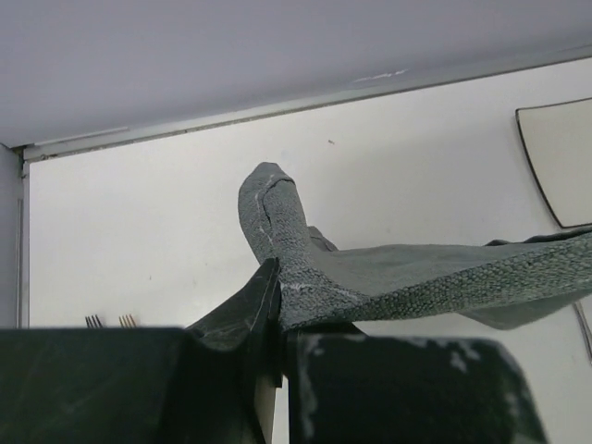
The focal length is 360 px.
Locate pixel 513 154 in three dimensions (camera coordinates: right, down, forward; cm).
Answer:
(36.2, -12.1, 60.8)

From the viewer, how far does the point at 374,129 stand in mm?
628

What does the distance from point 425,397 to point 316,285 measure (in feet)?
0.255

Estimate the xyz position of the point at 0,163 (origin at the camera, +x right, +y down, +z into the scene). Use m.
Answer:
(-0.525, -0.109, 0.627)

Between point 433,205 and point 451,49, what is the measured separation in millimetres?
280

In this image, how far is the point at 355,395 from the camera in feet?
0.100

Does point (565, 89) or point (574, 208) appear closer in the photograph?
point (574, 208)

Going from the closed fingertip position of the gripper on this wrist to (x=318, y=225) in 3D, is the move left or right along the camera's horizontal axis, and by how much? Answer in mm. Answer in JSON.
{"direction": "right", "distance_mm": 35}

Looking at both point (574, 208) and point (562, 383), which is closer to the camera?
point (562, 383)

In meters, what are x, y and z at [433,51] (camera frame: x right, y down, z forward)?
(0.230, -0.301, 0.620)

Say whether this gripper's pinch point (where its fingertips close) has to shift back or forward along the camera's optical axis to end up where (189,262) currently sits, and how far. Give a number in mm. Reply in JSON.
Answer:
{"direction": "forward", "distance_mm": 427}

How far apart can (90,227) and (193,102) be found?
27.3 cm

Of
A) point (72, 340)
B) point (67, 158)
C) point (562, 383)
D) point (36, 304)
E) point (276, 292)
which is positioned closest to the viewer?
point (72, 340)

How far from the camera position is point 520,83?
644 millimetres

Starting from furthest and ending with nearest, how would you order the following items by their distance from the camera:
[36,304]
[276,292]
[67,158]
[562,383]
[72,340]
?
[67,158] > [36,304] > [562,383] > [276,292] > [72,340]

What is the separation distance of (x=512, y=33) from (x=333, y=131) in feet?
1.154

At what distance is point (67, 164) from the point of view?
63.1cm

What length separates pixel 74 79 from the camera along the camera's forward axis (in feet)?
1.711

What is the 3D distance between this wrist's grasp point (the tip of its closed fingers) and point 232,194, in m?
0.472

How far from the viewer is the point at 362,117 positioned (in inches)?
24.99

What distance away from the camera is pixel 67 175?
62.4 centimetres

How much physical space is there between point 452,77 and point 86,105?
0.634 m

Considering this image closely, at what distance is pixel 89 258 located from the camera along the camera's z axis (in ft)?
1.915

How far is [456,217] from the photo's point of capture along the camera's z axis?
22.93 inches

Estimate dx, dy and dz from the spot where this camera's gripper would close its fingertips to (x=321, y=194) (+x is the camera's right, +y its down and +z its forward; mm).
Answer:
(40, -67, 450)

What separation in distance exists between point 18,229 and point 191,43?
0.438 m

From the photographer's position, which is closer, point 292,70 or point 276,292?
point 276,292
